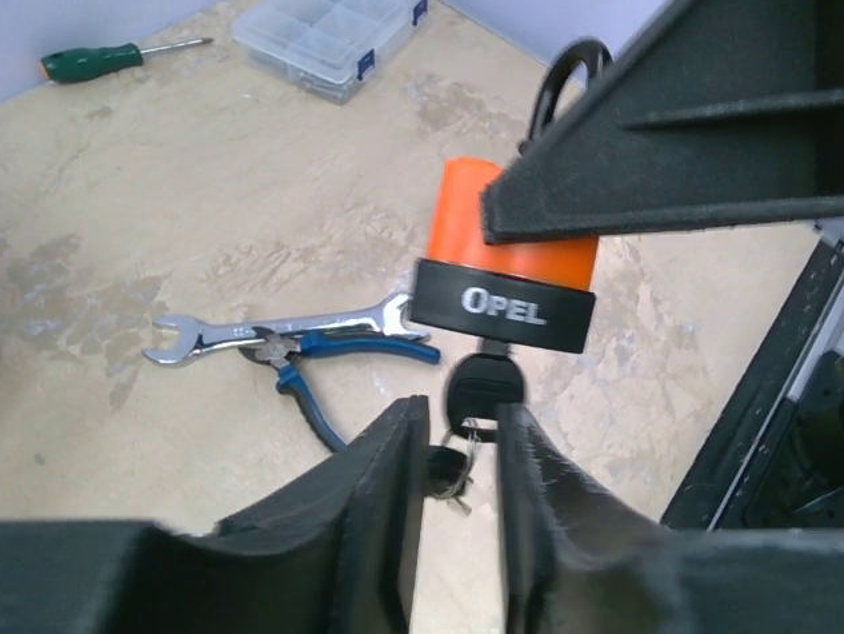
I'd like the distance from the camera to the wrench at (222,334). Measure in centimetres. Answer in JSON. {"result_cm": 44.9}
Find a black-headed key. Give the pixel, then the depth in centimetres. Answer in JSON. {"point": [484, 389], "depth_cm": 14.4}
